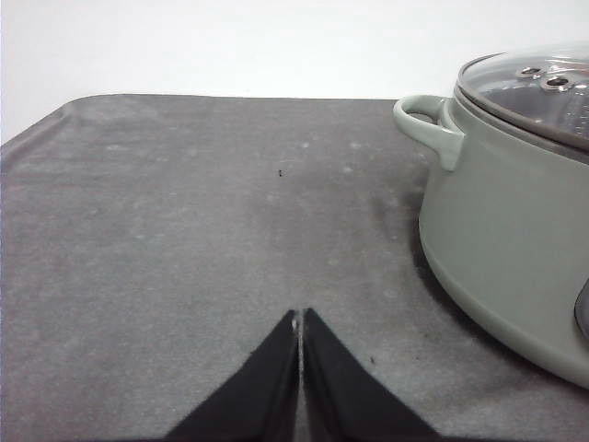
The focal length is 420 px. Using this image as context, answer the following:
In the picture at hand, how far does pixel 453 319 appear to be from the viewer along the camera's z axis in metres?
0.286

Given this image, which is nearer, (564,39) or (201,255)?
(201,255)

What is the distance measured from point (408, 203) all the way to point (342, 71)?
1.200 ft

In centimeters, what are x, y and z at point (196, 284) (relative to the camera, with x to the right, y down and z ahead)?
(-8.2, 4.8, 31.2)

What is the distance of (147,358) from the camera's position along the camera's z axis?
0.254 m

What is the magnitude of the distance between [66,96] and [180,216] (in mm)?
470

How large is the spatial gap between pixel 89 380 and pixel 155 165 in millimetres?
293

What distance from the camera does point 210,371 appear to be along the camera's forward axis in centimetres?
24.7

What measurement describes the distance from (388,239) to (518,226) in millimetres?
156

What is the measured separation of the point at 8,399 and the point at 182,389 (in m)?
0.094

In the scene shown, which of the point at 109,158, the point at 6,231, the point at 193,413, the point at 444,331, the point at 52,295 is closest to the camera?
the point at 193,413

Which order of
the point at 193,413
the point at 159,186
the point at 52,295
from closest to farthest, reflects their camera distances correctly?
the point at 193,413
the point at 52,295
the point at 159,186

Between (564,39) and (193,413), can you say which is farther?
(564,39)

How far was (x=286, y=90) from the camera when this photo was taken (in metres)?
0.714

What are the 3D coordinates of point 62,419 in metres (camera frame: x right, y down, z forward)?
(-0.128, 0.105, 0.220)

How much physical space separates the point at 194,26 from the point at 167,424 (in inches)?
23.87

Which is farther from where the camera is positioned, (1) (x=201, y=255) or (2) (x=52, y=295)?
(1) (x=201, y=255)

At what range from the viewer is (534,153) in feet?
0.651

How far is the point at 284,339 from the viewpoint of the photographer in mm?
90

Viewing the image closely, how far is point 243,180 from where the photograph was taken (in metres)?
0.456

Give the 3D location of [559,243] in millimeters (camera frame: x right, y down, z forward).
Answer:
(119, 11, 198)

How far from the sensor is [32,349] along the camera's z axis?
0.847ft

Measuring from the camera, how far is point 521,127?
20.5 cm
